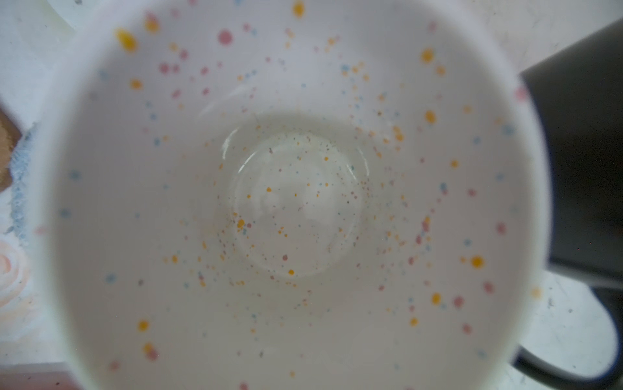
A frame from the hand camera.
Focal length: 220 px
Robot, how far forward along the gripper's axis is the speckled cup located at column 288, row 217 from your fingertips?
4.3 centimeters
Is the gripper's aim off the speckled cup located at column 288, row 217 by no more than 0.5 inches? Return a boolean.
false
